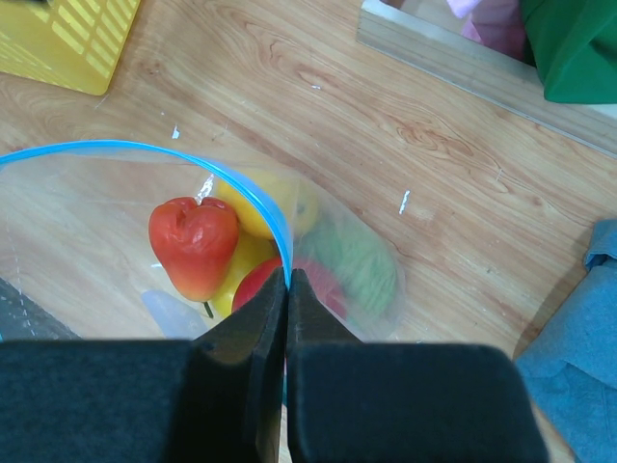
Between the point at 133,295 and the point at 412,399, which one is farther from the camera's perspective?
the point at 133,295

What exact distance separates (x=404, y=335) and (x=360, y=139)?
0.664ft

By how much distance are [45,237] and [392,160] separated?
369mm

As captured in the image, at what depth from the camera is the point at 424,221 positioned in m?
0.377

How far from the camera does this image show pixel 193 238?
0.250 meters

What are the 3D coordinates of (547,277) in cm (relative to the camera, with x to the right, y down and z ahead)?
(23.7, 4.7, 36.5)

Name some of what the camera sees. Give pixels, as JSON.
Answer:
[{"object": "thin light-blue zipper", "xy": [146, 148]}]

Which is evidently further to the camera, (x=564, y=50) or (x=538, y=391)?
(x=538, y=391)

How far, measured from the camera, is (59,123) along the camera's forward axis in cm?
40.5

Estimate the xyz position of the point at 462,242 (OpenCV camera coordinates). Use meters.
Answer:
(0.156, 0.014, 0.373)

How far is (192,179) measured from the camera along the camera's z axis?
39.1 centimetres

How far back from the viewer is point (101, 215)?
1.272ft

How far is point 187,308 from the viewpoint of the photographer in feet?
1.167

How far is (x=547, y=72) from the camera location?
1.026ft

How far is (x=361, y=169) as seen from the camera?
1.272ft

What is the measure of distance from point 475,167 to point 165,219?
0.306 metres

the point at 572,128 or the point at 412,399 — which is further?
the point at 572,128

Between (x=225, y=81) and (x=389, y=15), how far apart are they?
18.1cm
